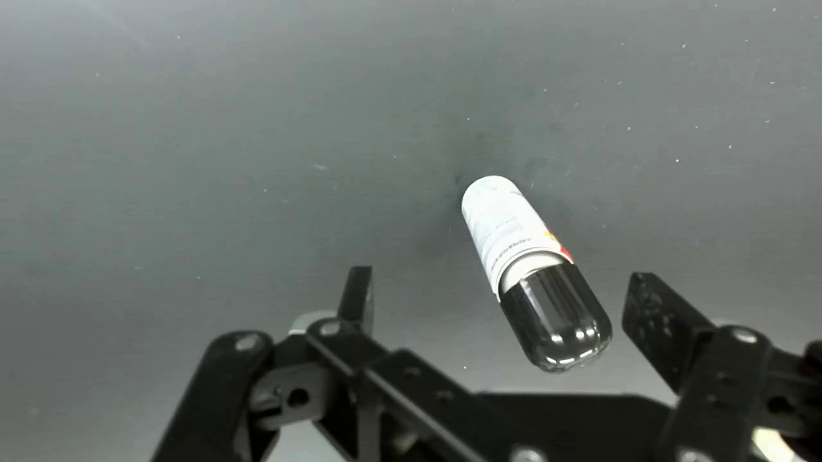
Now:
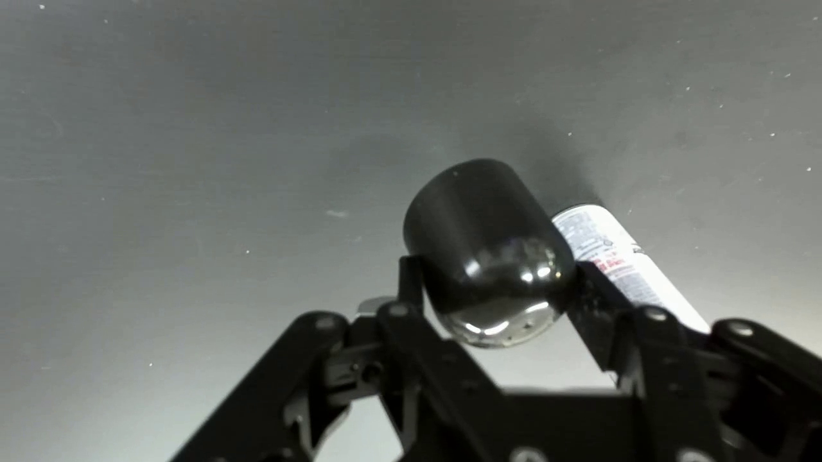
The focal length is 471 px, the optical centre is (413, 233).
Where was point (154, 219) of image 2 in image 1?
[213, 161]
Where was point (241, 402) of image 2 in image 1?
on the gripper
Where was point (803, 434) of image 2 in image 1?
on the gripper
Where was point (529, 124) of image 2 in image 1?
[438, 110]
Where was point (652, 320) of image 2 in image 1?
on the gripper
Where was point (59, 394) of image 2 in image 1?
[141, 295]
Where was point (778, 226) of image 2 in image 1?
[675, 212]
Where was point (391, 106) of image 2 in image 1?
[349, 94]
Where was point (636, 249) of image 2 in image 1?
[516, 192]
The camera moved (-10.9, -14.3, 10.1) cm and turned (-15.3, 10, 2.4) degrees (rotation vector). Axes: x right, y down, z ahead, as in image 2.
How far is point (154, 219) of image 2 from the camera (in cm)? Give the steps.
Match in image 1: (213, 161)
Lens distortion: small
Without the rotation = (213, 161) rotated by (15.3, -10, -2.4) degrees = (77, 20)
Shift in y = 20 - 219 = -199 px
Pixels from centre = 20 - 233 = -213 px
Depth = (focal length * move down - pixels from centre * move ahead) / shift = (471 * (-14.3) - (-213) * 10.1) / (-199) = (-6735.3 - (-2151.3)) / (-199) = -4584 / (-199) = 23.0 cm
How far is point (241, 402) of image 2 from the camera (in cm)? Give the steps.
Match in image 1: it moves with the camera, so can't triangulate
Estimated depth: about 8.8 cm
